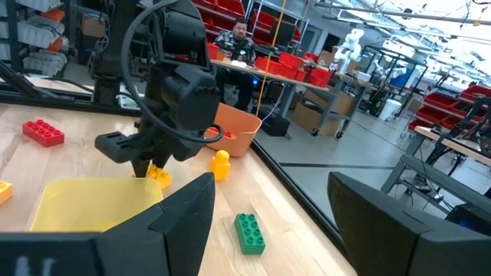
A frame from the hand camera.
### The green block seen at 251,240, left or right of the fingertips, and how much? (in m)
0.004 meters to the left

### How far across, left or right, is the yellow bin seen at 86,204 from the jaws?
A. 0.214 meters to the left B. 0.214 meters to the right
A

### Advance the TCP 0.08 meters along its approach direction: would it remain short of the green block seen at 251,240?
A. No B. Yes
B

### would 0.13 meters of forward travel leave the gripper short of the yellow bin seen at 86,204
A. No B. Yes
B

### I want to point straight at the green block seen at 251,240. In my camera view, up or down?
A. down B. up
A

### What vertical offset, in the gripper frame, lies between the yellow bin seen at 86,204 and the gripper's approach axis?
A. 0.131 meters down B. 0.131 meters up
A

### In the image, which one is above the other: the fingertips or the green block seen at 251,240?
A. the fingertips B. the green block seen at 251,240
A

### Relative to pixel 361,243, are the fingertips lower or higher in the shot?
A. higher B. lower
A

